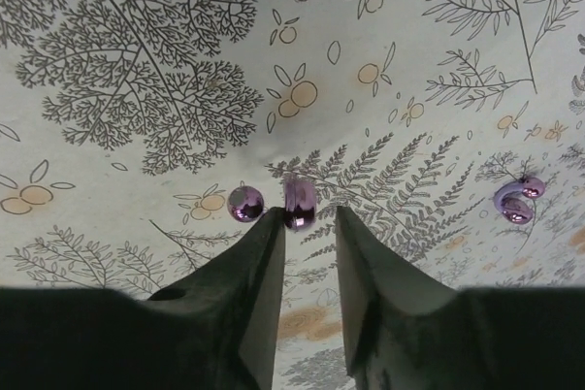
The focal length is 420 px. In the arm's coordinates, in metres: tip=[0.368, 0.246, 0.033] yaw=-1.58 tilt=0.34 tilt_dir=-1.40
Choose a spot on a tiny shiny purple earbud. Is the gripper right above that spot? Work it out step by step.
Tiny shiny purple earbud: at (529, 186)
Going straight down, the gripper lands at: (286, 160)
Error right in the picture ≈ 0.142 m
Error up in the picture ≈ -0.067 m
Picture right, in the arm's axes = (cos(yaw), sin(yaw)) = (cos(-1.58), sin(-1.58)) = (-0.009, -1.000)
Picture up, in the arm's axes = (-sin(yaw), cos(yaw)) = (1.000, -0.009)
Move = error right × picture right + error up × picture up = 0.142 × (-0.009, -1.000) + (-0.067) × (1.000, -0.009) = (-0.068, -0.141) m
New position = tip + move = (0.368, 0.246) + (-0.068, -0.141) = (0.300, 0.105) m
Length of the move = √((-0.068)² + (-0.141)²) = 0.157 m
Lined up (within 0.02 m)? 0.157 ≥ 0.02, so no
